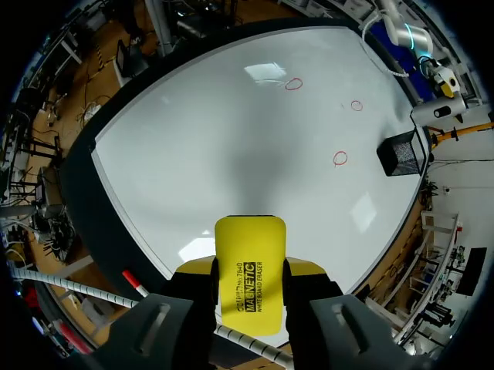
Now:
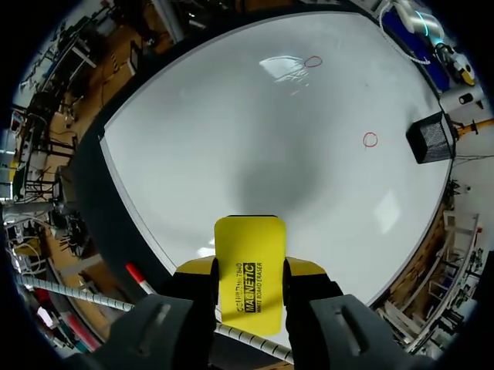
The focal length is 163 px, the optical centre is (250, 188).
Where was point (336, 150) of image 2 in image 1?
[307, 169]
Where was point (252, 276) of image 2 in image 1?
moved
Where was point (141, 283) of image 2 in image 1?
[137, 287]
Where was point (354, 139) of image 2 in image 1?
[325, 158]
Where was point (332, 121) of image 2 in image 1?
[305, 143]
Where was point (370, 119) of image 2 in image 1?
[342, 139]
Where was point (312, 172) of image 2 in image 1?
[286, 189]
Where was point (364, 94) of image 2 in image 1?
[339, 115]
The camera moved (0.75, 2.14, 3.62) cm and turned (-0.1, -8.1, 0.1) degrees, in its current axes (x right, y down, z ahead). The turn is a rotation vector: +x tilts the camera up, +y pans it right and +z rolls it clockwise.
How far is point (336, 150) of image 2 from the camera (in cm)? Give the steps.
In image 1: (307, 169)
Lens distortion: too large to triangulate
Depth ~ 19.5 cm
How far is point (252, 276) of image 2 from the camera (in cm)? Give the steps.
In image 1: it moved, so can't triangulate
Depth ~ 9.0 cm
